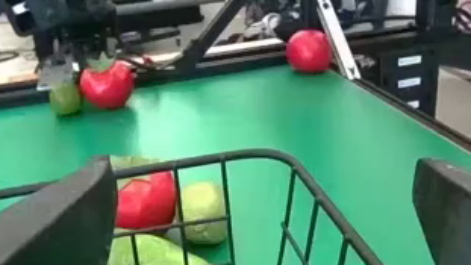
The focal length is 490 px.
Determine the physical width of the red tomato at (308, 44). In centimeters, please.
6.7

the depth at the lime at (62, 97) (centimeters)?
67.9

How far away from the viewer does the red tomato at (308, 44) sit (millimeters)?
753

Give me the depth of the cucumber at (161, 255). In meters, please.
0.322

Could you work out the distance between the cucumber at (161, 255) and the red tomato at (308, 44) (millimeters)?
498

